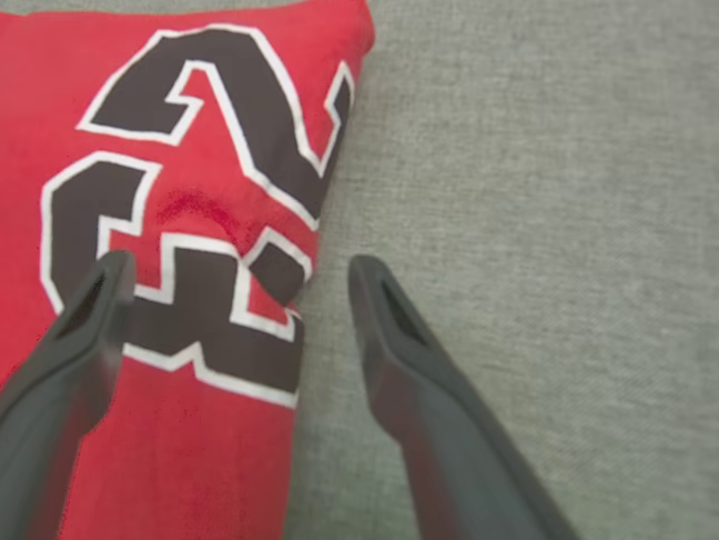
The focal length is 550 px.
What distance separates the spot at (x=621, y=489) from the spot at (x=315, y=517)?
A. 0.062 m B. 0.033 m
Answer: A. 0.062 m
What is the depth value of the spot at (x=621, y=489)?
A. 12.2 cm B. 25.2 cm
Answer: A. 12.2 cm
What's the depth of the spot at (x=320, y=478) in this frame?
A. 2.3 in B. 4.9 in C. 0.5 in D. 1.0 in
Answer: B. 4.9 in
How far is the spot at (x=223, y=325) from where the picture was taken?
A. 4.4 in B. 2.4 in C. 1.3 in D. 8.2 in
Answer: A. 4.4 in
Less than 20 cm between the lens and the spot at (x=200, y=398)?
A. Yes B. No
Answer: A. Yes
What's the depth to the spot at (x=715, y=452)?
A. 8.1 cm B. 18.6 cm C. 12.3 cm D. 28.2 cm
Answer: C. 12.3 cm
